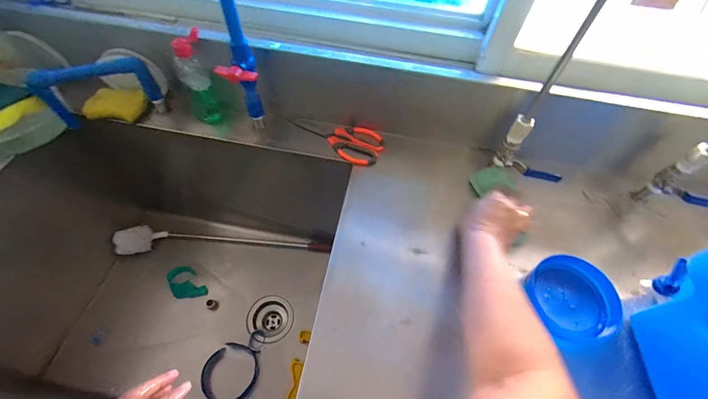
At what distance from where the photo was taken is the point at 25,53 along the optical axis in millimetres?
609

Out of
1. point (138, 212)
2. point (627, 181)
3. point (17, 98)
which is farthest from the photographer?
point (138, 212)

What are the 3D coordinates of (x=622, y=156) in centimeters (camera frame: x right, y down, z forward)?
(52.6, -8.4, 63.5)

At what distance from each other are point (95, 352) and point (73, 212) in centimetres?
36.8

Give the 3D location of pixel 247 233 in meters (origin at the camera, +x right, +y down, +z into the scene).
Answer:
(-0.342, 0.110, 1.038)

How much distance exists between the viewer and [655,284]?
0.440 metres

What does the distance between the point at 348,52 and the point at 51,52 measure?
607 mm

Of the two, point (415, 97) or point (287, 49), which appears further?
point (415, 97)

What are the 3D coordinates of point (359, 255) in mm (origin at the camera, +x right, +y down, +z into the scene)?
(9, 88, 509)

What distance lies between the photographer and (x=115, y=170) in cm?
78.3

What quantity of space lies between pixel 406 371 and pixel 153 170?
2.689 feet

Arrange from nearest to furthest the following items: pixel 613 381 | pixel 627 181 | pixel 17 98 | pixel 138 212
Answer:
pixel 613 381 → pixel 17 98 → pixel 627 181 → pixel 138 212

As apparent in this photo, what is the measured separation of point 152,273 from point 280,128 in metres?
0.576

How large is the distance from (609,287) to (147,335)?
1.074 metres

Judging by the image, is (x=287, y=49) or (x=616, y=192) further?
(x=616, y=192)

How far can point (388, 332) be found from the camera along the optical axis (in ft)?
1.489

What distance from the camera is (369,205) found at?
1.786 ft

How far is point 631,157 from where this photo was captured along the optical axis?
61.9 centimetres

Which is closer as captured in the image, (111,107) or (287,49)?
(287,49)

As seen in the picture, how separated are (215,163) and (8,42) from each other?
51.3cm

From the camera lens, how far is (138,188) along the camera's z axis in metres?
0.869

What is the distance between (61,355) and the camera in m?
0.746

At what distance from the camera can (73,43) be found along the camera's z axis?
63.4cm
